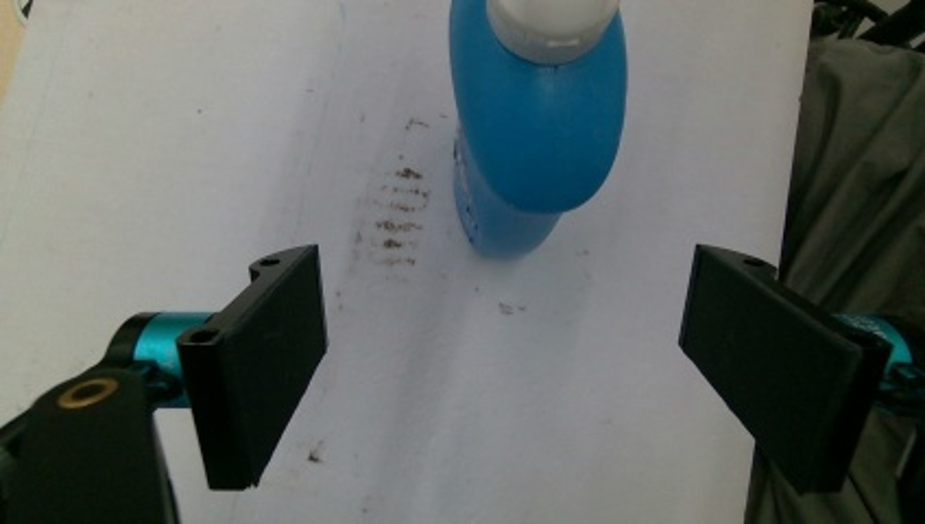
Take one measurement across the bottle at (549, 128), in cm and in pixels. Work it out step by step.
True size ≈ 4.8 cm
Edge pixels: (459, 128), (622, 128)
Apparent size = 622 − 459 = 163 px
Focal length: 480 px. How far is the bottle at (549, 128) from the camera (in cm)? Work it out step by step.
Depth = focal length × true size ÷ apparent size = 480 × 4.8 ÷ 163 = 14.1 cm
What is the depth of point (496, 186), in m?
0.146
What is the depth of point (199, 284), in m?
0.291
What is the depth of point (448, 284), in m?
0.292
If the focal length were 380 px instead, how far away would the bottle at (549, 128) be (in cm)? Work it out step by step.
Depth = focal length × true size ÷ apparent size = 380 × 4.8 ÷ 163 = 11.2 cm
